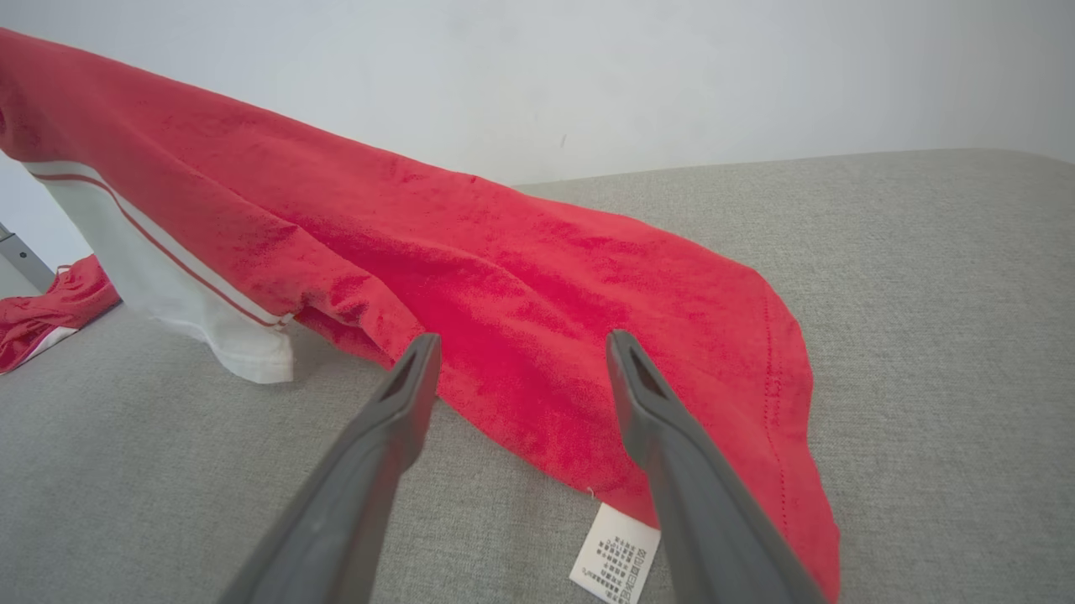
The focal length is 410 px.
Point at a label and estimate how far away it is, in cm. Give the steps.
Position in the image: (614, 563)
Edge pixels: (583, 543), (648, 572)
Span in pixels = sqrt((648 - 583)^2 + (572 - 543)^2) = 71 px
Real span: about 2.6 cm
Depth = focal length * real span / span in pixels = 410 * 2.6 / 71 = 15.0 cm
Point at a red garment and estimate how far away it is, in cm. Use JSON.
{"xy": [371, 242], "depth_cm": 22.1}
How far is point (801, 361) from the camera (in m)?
0.19
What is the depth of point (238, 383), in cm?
26.8
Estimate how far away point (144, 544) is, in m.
0.20
